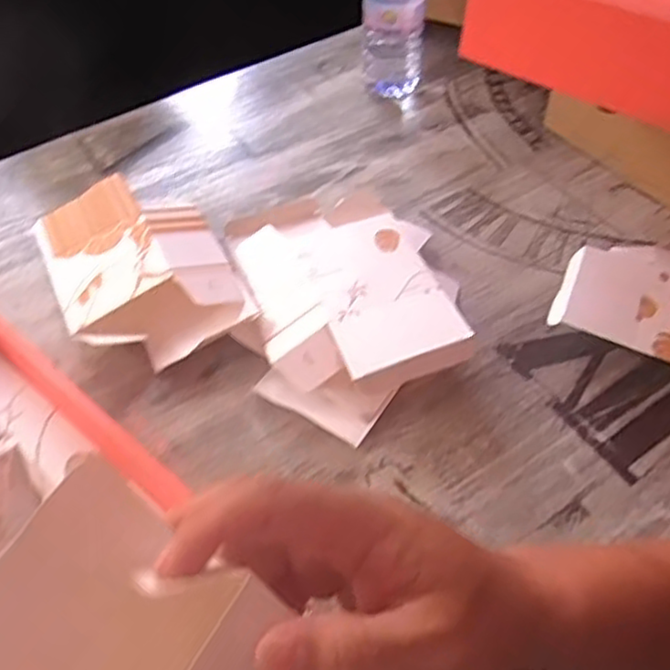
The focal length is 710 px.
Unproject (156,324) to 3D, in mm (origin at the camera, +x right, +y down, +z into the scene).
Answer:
(-131, -9, 516)

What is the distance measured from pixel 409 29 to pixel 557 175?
0.658 ft

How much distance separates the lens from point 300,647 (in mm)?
241

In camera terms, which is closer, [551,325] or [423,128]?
[551,325]

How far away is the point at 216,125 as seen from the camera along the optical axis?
0.681 m

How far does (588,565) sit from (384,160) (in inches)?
16.90

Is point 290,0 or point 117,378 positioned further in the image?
point 290,0

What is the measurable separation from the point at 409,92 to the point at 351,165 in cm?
12.7

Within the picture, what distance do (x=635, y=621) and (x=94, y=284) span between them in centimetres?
40.6

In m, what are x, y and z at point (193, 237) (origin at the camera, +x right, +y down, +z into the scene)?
(-0.114, -0.079, 0.562)

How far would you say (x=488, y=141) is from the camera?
2.199 ft

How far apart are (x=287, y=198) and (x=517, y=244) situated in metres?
0.201

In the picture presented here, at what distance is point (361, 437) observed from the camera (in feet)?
1.562

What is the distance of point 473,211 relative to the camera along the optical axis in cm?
61.1

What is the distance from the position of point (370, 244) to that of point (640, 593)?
29.7 cm

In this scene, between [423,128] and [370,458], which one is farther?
[423,128]

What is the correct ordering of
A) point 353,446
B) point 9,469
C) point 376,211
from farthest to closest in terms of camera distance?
point 376,211
point 353,446
point 9,469

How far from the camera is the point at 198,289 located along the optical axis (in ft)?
1.727

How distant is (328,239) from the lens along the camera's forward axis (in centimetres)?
54.1

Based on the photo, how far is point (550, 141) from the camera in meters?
0.666

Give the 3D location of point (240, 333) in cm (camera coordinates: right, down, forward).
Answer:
(-6.9, -0.3, 51.8)

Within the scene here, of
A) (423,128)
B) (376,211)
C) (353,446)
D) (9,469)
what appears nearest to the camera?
(9,469)

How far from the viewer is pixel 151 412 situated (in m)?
0.499
